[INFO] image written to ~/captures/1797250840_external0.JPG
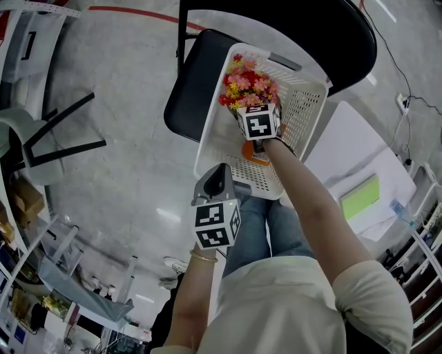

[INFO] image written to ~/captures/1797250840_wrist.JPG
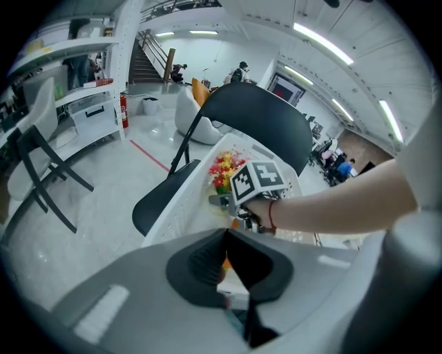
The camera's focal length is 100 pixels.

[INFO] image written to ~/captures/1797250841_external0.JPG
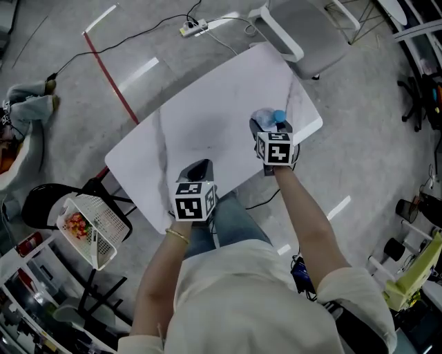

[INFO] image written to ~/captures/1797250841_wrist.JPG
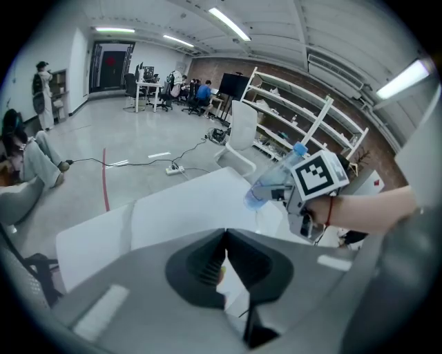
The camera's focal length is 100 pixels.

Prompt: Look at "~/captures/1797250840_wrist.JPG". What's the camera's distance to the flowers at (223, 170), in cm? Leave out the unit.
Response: 25.8

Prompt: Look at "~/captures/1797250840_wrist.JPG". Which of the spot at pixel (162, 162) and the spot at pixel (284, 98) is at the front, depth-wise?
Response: spot at pixel (162, 162)

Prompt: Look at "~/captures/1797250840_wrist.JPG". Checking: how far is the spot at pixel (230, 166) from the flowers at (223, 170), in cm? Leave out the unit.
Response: 2.0

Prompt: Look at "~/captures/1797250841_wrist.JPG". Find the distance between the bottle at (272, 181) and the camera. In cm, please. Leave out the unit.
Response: 24.1

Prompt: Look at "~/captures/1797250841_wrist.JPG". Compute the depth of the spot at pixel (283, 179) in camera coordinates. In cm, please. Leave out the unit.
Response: 22.5

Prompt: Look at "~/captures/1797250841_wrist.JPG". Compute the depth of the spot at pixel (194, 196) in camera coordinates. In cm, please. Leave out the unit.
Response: 46.3

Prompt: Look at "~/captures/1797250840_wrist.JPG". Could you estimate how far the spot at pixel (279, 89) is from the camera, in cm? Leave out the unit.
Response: 437.6

